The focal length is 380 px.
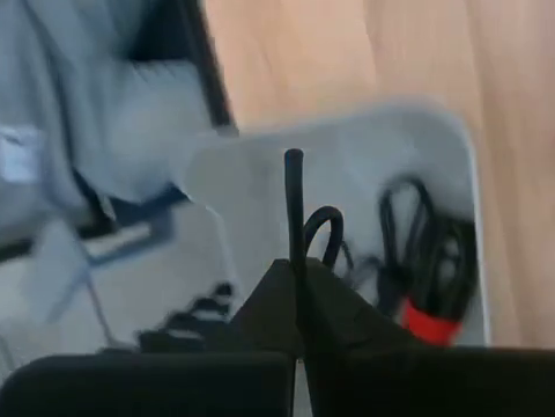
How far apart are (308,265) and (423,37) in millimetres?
155

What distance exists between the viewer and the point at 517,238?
199mm

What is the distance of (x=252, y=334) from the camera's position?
0.063 metres

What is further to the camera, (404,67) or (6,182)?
(6,182)

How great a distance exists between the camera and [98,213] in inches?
31.67

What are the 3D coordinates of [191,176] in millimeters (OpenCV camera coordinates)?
(-46, -17, 199)

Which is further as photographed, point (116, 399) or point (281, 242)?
point (281, 242)

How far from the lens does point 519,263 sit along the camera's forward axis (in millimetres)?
202

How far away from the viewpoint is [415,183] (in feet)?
0.702

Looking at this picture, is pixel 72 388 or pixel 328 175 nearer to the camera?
pixel 72 388

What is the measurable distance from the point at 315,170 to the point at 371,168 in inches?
1.44

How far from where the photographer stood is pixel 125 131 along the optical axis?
2.066 ft

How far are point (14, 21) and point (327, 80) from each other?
60.8cm

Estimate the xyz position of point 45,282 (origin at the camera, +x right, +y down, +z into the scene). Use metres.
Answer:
(-0.378, 0.120, 0.589)

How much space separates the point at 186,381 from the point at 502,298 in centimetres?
22.2

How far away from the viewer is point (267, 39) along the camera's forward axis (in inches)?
9.37

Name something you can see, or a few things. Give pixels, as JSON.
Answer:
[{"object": "thin black USB cable", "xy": [296, 220]}]

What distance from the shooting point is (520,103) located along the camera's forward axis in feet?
0.600
